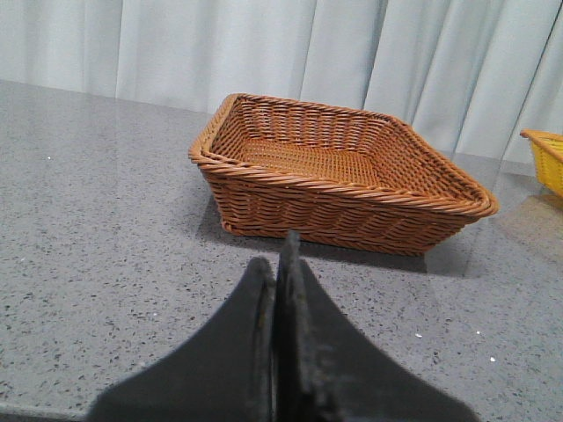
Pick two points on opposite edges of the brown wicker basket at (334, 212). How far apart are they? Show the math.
True size: about 24.0 cm
Edges: (189, 158), (494, 196)
Size in the image = sqrt((494 - 189)^2 + (196 - 158)^2) = 307 px
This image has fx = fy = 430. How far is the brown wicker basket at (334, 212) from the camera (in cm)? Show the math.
Distance = focal length * true size / size in the image = 430 * 24.0 / 307 = 33.6 cm
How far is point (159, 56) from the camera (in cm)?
73.4
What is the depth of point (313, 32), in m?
0.720
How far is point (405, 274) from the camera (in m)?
0.339
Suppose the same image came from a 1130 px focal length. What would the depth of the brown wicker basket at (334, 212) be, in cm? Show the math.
Distance = focal length * true size / size in the image = 1130 * 24.0 / 307 = 88.3 cm
